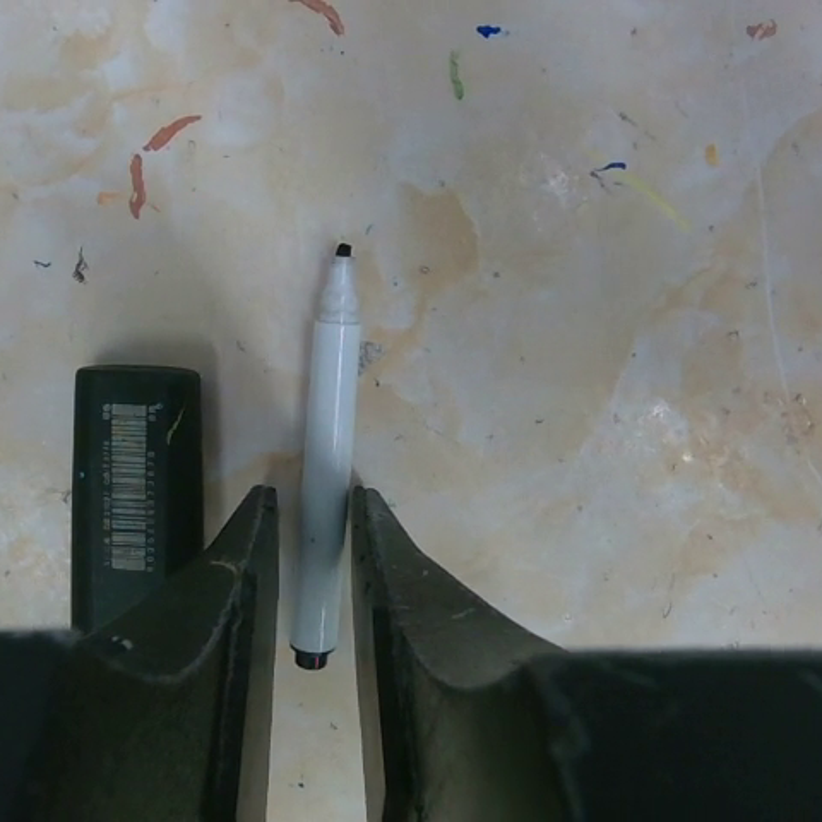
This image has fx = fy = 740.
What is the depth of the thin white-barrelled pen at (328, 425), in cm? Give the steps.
Physical size ≈ 8.6 cm
Edge pixels: (311, 669), (342, 245)
Apparent size = sqrt((342 - 311)^2 + (669 - 245)^2) = 425 px
Distance = focal length * physical size / apparent size = 740 * 8.6 / 425 = 15.0 cm
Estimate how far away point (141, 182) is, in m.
0.142
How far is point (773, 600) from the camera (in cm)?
15.3
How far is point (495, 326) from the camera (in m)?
0.145
